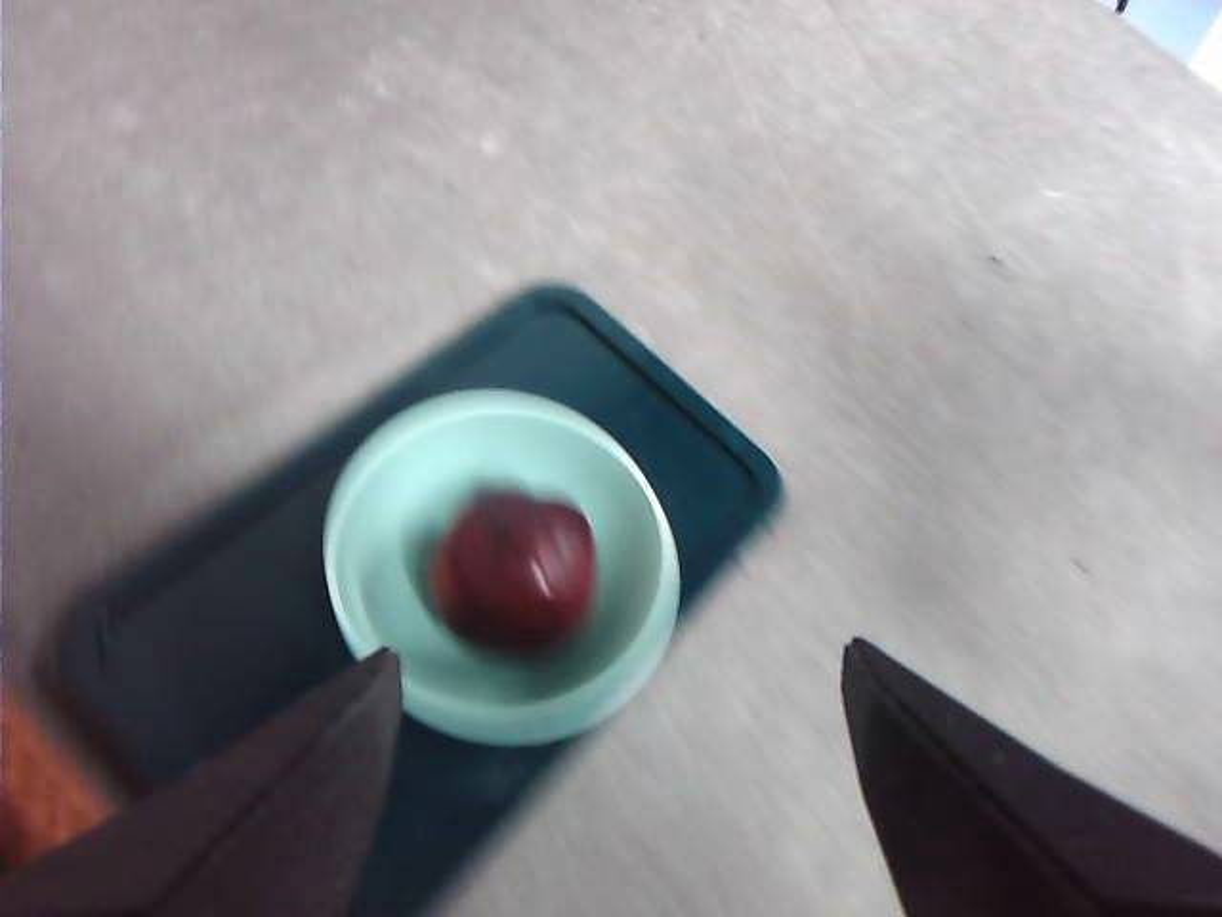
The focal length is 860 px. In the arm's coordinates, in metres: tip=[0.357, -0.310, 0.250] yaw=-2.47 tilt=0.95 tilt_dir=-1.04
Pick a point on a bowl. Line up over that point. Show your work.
Bowl: at (461, 444)
Going straight down, the gripper lands at: (512, 887)
Offset right in the image ≈ -0.034 m
Offset up in the image ≈ 0.147 m
Image right, in the arm's axes = (cos(yaw), sin(yaw)) = (cos(-2.47), sin(-2.47)) = (-0.783, -0.622)
Image up, in the arm's axes = (-sin(yaw), cos(yaw)) = (0.622, -0.783)
Move = offset right × image right + offset up × image up = -0.034 × (-0.783, -0.622) + 0.147 × (0.622, -0.783) = (0.118, -0.094) m
Goal = tip + move = (0.357, -0.310) + (0.118, -0.094) = (0.475, -0.404) m
Length of the move = √(0.118² + (-0.094)²) = 0.151 m
Lined up before moving (within 0.02 m)? 0.151 ≥ 0.02, so no
